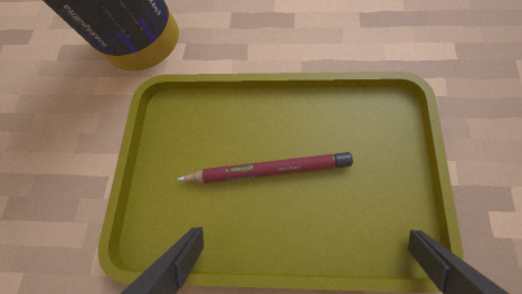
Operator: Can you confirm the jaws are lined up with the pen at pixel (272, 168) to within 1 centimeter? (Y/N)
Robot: N.
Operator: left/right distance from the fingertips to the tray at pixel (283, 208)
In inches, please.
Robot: Left by 0.4 inches.
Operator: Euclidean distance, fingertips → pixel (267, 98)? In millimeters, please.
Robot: 83 millimeters.
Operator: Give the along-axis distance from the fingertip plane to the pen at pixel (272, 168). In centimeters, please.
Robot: 1.7 centimeters.
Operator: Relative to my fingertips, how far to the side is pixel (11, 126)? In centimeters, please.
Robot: Left by 18.2 centimeters.
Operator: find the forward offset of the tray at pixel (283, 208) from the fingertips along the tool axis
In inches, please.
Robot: 0.5 inches.
